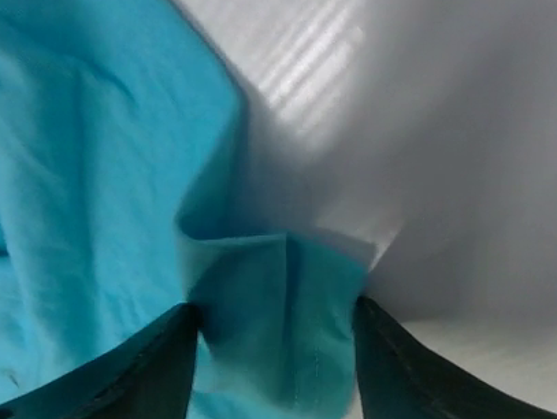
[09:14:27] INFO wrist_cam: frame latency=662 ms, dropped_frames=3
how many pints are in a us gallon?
8 pints

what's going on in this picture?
a gripper with two dark fingers is at a fold of teal cloth lying on a shiny grey surface.

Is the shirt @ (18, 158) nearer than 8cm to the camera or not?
no

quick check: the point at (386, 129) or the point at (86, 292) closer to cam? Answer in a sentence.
Pretty sure it's the point at (386, 129).

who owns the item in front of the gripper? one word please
unknown

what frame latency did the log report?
the log reported a frame latency of 662 ms.

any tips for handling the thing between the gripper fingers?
pinch a raised fold of the fabric and lift it slowly so it doesn't slip or snag.

